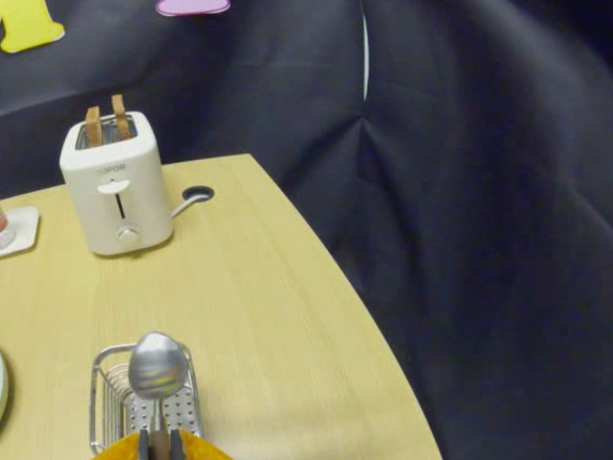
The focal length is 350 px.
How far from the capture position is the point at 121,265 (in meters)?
0.416

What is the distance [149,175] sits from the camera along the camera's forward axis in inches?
15.19

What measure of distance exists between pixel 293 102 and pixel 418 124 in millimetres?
319

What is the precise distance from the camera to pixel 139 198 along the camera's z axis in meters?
0.391

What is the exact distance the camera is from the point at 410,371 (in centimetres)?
88.8

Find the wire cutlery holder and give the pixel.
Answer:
(144,403)

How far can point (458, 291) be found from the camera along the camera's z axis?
2.448ft

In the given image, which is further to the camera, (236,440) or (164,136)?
(164,136)

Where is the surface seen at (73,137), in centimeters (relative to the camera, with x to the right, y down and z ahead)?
(-31.7, -17.3, 40.6)

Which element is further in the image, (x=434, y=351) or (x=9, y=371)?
(x=434, y=351)

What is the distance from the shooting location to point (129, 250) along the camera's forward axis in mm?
428

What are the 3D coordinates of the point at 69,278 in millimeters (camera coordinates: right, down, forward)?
(-313, 68, 377)

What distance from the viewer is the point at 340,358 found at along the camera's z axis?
1.137ft

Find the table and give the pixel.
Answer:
(264, 320)

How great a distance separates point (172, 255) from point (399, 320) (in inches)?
28.10

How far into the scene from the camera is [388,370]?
1.124ft

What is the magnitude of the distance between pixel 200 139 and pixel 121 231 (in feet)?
1.529

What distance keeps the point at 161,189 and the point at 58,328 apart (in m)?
0.242

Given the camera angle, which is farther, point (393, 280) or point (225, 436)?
point (393, 280)
